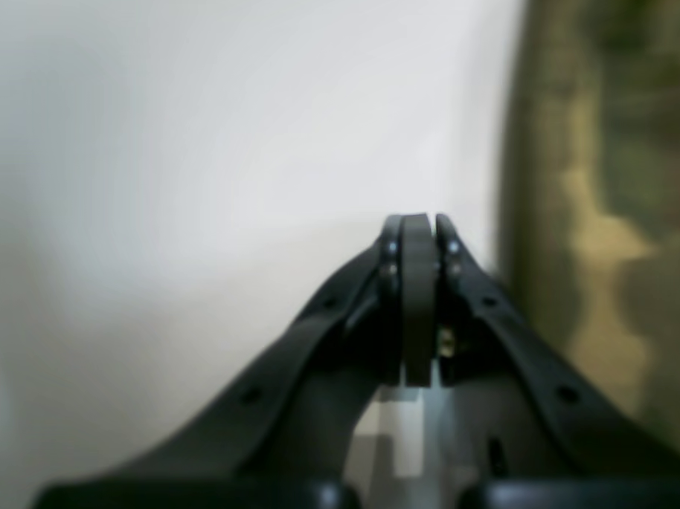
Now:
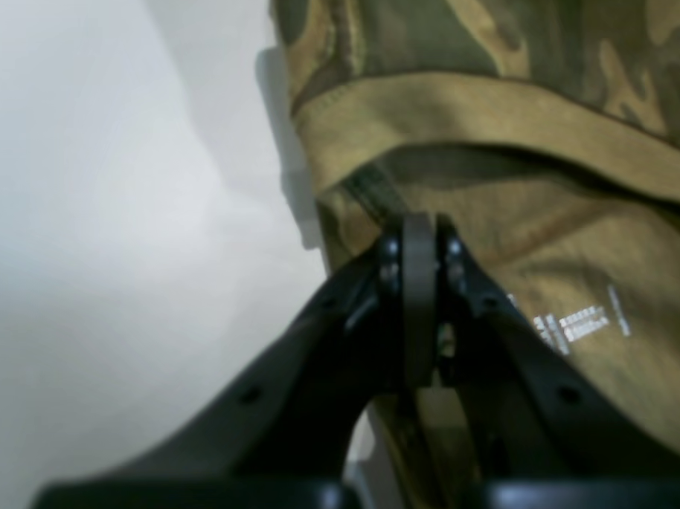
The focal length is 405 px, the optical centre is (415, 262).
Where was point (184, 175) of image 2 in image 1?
[485, 145]
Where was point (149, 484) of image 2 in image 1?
on the gripper
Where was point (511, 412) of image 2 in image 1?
on the gripper
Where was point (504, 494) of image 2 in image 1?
on the gripper
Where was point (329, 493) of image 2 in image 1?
on the gripper
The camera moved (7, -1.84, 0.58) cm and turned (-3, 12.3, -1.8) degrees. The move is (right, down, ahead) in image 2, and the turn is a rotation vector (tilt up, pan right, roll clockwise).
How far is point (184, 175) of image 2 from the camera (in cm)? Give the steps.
Same point in image 1: (485, 145)
Lens distortion: small
Corrected for the turn = (485, 145) rotated by (3, -12.3, 1.8) degrees = (402, 124)
Disparity in x = 402 − 184 = 218 px
Pixels from centre = 402 − 415 = -13 px
Depth = (focal length × move right − pixels from centre × move ahead) / disparity = (405 × 7 − (-13) × 0.58) / 218 = (2835 − (-7.54)) / 218 = 2842.54 / 218 = 13.0 cm
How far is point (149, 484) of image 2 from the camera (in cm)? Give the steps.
Same point in image 1: it moves with the camera, so can't triangulate
Depth ≈ 3.9 cm
